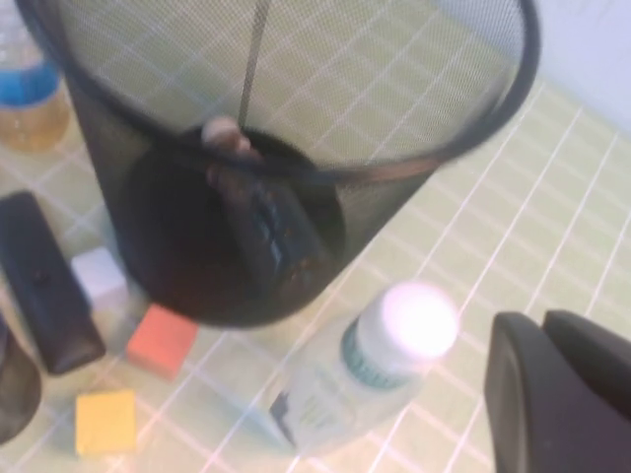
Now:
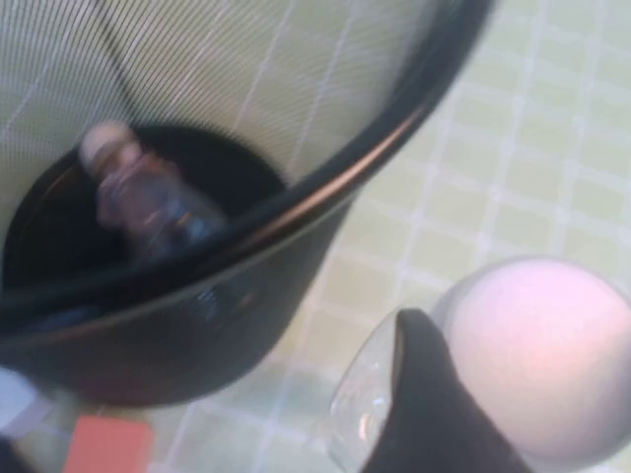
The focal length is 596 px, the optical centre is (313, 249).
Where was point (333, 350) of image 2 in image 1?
[338, 329]
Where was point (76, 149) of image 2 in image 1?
[190, 131]
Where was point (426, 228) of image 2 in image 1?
[429, 266]
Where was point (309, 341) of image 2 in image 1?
[322, 317]
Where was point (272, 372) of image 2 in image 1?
[289, 330]
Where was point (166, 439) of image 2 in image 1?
[200, 350]
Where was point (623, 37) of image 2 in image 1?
out of view
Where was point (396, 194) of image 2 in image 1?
[413, 236]
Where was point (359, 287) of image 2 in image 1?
[369, 291]
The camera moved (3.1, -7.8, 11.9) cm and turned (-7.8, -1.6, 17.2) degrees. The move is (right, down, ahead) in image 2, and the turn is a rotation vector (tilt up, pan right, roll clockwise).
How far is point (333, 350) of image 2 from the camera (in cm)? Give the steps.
Match in image 1: (338, 329)
Lens distortion: small
With the camera's turn undone = (338, 329) rotated by (7.8, 1.6, -17.2) degrees = (365, 235)
Shift in y = 235 - 350 = -115 px
Pixels from centre = 235 - 249 = -14 px
Depth = (focal length * move down - pixels from centre * move ahead) / shift = (596 * (-7.8) - (-14) * 11.9) / (-115) = (-4648.8 - (-166.6)) / (-115) = -4482.2 / (-115) = 39.0 cm
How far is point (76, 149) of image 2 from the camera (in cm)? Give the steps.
Match in image 1: (190, 131)
Lens distortion: small
With the camera's turn undone = (190, 131) rotated by (7.8, 1.6, -17.2) degrees = (161, 87)
Shift in x = 161 - 76 = 85 px
Pixels from centre = 161 - 313 = -152 px
Depth = (focal length * move right - pixels from centre * move ahead) / shift = (596 * 3.1 - (-152) * 11.9) / 85 = (1847.6 - (-1808.8)) / 85 = 3656.4 / 85 = 43.0 cm
